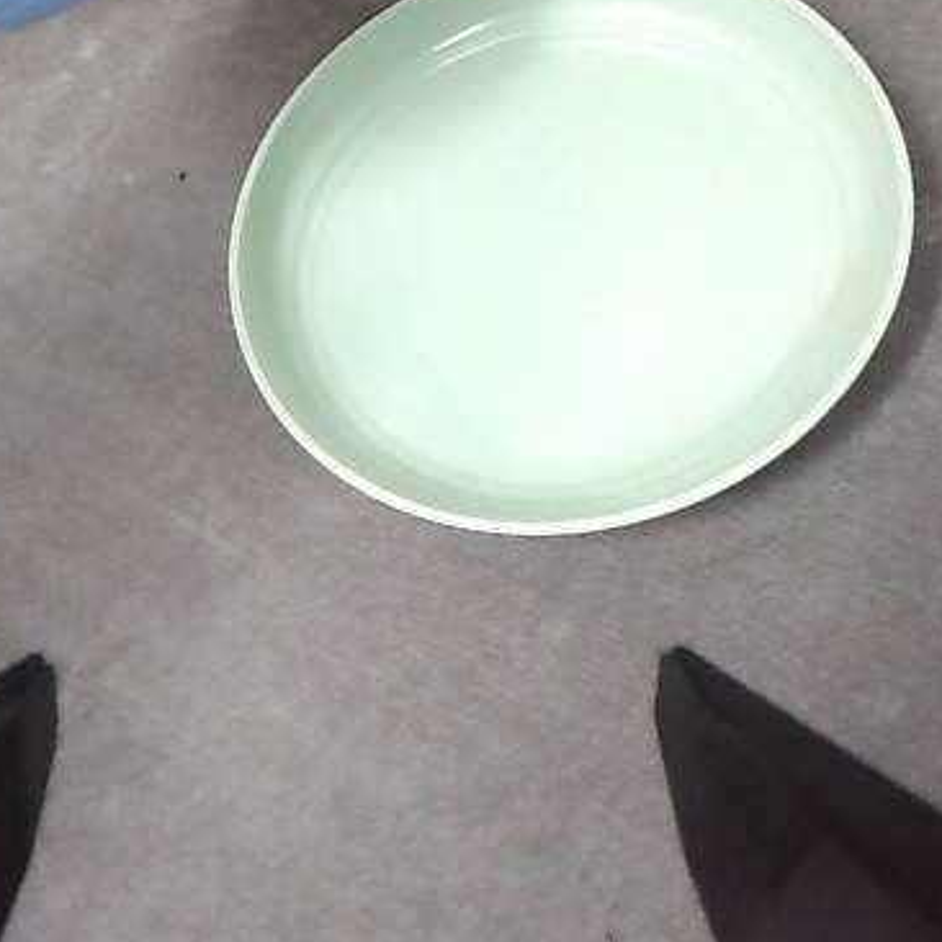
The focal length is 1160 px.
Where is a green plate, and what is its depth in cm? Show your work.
Position in the image: (572, 232)
Edge pixels: (232, 239), (909, 239)
Apparent size = 909 - 232 = 677 px
Physical size: about 19.7 cm
Distance = focal length * physical size / apparent size = 1160 * 19.7 / 677 = 33.8 cm
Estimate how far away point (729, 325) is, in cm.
34.1
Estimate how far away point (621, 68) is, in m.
0.383
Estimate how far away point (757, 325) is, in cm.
33.8
